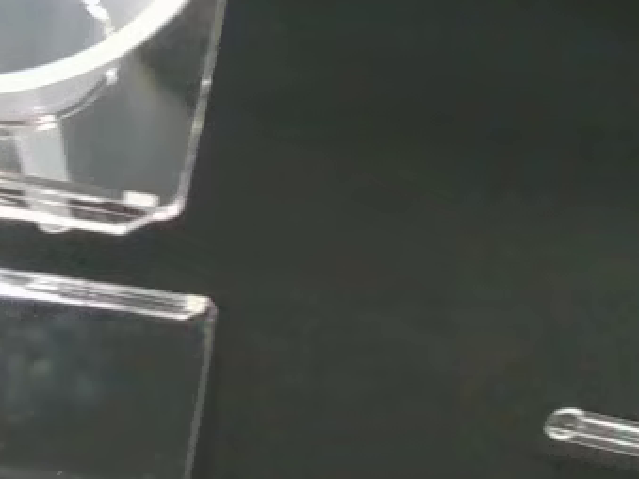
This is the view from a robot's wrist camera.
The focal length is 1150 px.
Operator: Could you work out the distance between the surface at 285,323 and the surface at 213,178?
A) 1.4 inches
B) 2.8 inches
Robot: B
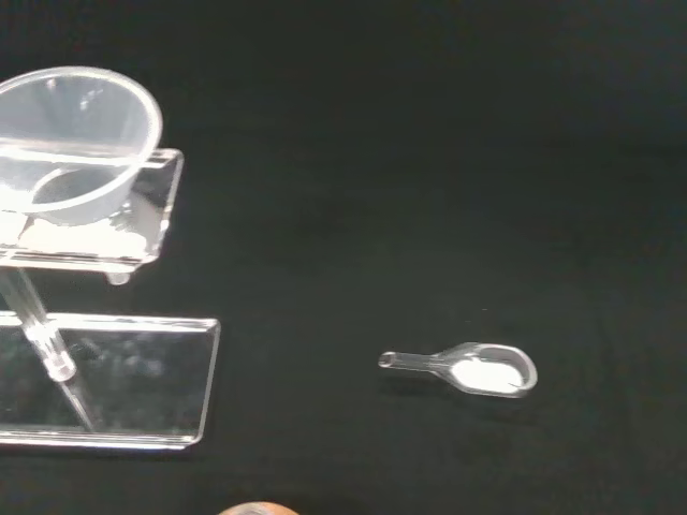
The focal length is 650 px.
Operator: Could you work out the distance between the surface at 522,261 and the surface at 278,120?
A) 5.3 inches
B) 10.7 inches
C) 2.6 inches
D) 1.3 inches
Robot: B
